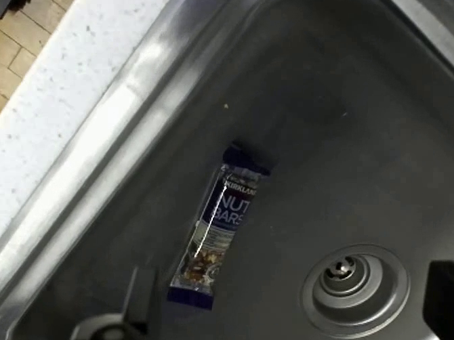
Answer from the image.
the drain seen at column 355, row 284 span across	11 cm
